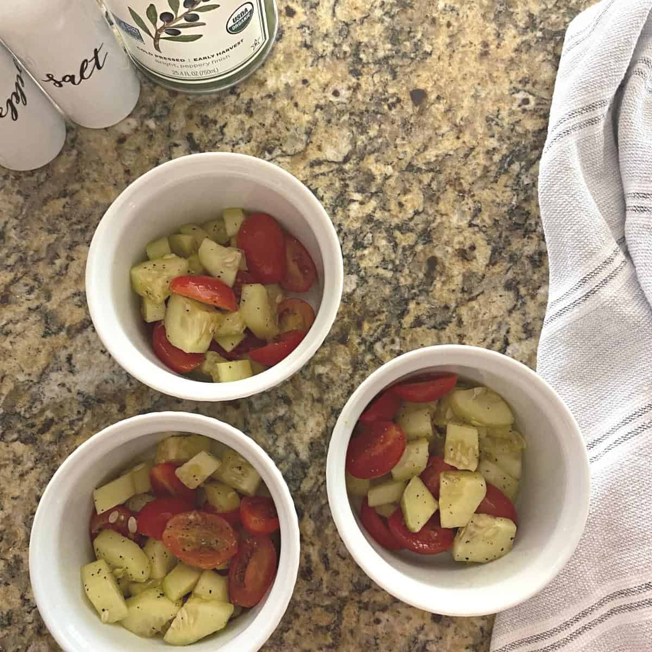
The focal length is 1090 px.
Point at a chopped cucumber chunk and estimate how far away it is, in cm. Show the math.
Position in the image: (198, 620)
Edge pixels: (163, 639), (232, 604)
Size in the image = sqrt((232 - 163)**2 + (639 - 604)**2) = 77 px
Real size ~ 3.0 cm
Distance from the camera = focal length * real size / size in the image = 1090 * 3.0 / 77 = 42.5 cm
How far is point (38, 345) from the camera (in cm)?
46.5
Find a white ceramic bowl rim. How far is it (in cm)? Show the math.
Position in the image: (387, 569)
Edge pixels: (406, 354), (480, 614)
Size in the image = sqrt((480 - 406)**2 + (614 - 354)**2) = 270 px
Real size ~ 10.2 cm
Distance from the camera = focal length * real size / size in the image = 1090 * 10.2 / 270 = 41.2 cm
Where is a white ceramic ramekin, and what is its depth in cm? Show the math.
Position in the image: (535, 501)
Edge pixels: (447, 613), (514, 361)
Size in the image = sqrt((514 - 447)**2 + (613 - 361)**2) = 261 px
Real size ~ 10.0 cm
Distance from the camera = focal length * real size / size in the image = 1090 * 10.0 / 261 = 41.8 cm
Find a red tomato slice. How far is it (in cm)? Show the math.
Position in the image: (200, 539)
Edge pixels: (164, 530), (237, 548)
Size in the image = sqrt((237 - 164)**2 + (548 - 530)**2) = 75 px
Real size ~ 2.9 cm
Distance from the camera = focal length * real size / size in the image = 1090 * 2.9 / 75 = 42.1 cm
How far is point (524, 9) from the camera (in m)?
0.48
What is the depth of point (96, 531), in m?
0.44
